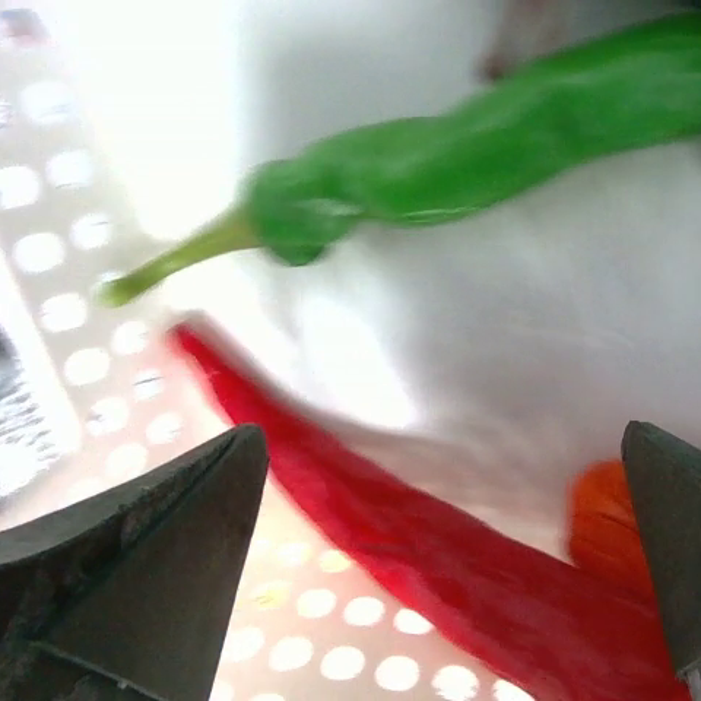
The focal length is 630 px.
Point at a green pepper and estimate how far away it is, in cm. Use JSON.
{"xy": [666, 81], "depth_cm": 10.6}
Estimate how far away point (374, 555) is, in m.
0.165
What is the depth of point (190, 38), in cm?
14.5
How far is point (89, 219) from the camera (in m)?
0.152
